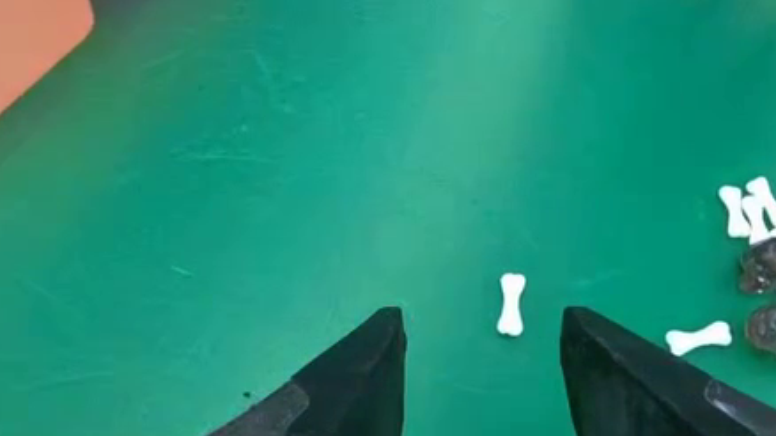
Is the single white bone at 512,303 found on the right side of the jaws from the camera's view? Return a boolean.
True
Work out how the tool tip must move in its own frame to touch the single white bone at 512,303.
Right: 0.022 metres, then down: 0.049 metres, then forward: 0.110 metres
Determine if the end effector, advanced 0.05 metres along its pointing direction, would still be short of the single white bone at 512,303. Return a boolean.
True
